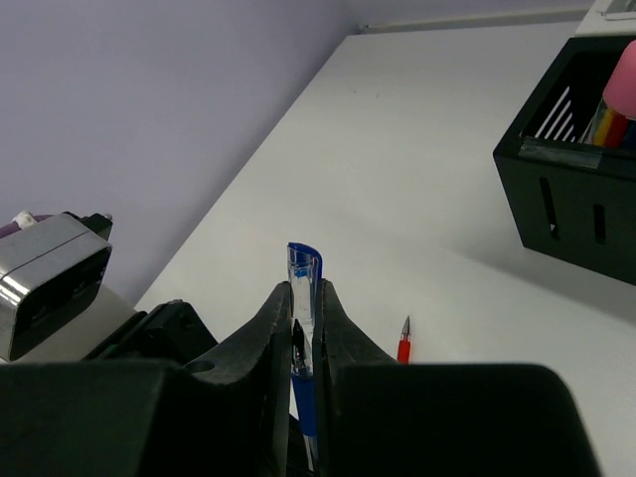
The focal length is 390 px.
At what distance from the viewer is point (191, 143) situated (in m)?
0.640

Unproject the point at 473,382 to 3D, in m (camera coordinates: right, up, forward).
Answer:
(0.013, -0.012, 0.033)

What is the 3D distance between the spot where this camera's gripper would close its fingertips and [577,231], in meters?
0.223

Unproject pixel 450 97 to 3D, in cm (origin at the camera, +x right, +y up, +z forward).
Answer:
(16.6, 18.2, 49.5)

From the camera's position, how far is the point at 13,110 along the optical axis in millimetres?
486

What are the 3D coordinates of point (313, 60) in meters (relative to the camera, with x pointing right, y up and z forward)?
(-0.012, 0.339, 0.732)

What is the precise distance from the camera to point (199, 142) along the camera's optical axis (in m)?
0.647

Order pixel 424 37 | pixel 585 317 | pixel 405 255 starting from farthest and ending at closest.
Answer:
pixel 424 37, pixel 405 255, pixel 585 317

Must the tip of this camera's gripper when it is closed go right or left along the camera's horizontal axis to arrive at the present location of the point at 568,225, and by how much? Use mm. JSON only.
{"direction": "right", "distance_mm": 179}

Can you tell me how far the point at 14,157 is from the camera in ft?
1.643

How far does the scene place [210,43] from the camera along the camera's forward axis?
60.8cm

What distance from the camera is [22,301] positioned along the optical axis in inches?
4.68

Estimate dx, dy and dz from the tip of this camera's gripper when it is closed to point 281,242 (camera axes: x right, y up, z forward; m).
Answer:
(-0.045, 0.017, 0.374)

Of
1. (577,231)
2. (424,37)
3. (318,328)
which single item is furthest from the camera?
(424,37)

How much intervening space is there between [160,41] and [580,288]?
0.602 meters

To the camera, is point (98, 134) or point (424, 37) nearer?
point (98, 134)

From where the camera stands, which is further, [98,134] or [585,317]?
[98,134]

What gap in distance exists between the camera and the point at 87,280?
0.485ft

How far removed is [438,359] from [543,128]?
0.198 m

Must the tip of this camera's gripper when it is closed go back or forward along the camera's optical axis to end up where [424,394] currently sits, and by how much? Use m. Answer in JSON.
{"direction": "back", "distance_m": 0.117}

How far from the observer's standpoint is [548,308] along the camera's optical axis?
309mm

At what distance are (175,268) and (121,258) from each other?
8.7cm

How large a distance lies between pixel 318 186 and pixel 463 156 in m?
0.196

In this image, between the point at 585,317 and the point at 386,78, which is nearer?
the point at 585,317

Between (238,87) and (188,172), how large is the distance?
0.166 metres

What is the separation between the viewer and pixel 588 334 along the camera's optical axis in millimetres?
286

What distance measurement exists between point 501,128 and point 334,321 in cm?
40.4
